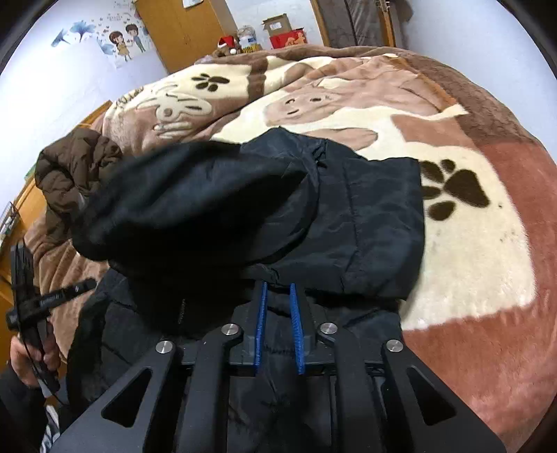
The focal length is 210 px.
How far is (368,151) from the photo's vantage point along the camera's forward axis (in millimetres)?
310

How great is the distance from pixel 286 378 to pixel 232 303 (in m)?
0.095

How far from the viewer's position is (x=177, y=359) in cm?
6.1

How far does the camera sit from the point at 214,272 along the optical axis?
194 millimetres

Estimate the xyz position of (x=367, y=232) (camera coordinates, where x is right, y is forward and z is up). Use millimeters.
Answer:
(81, 182, 1)

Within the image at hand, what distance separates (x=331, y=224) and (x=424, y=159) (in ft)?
0.710

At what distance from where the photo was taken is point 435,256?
193 millimetres

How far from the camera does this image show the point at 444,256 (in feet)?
0.613

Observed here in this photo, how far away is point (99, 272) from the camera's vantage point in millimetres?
380

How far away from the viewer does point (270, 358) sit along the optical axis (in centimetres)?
13.7

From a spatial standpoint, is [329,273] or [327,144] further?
[327,144]

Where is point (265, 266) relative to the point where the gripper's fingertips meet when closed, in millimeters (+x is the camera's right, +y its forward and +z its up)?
(-12, 53, 9)

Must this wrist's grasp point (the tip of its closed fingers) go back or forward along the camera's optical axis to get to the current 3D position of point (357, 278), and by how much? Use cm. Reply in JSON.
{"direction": "forward", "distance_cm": 3.6}

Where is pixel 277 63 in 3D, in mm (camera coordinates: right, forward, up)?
(2, 673, 695)

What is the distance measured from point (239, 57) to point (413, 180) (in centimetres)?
86.6

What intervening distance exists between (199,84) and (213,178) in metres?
0.654

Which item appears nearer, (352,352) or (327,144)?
(352,352)

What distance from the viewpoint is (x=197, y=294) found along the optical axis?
0.216 metres

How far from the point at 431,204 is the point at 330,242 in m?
0.163

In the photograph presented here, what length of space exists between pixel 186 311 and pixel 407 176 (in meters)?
0.283

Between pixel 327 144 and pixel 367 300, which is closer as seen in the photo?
pixel 367 300

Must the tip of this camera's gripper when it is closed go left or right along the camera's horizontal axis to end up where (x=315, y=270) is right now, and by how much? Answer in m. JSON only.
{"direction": "right", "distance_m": 0.031}

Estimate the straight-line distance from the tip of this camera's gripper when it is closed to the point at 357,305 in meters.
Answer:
0.084

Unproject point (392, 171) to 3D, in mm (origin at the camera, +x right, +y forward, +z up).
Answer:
(125, 202, 68)

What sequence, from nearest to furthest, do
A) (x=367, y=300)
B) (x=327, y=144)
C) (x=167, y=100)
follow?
(x=367, y=300)
(x=327, y=144)
(x=167, y=100)

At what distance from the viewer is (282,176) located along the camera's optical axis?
0.187 meters

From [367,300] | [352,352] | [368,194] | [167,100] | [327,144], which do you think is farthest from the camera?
[167,100]
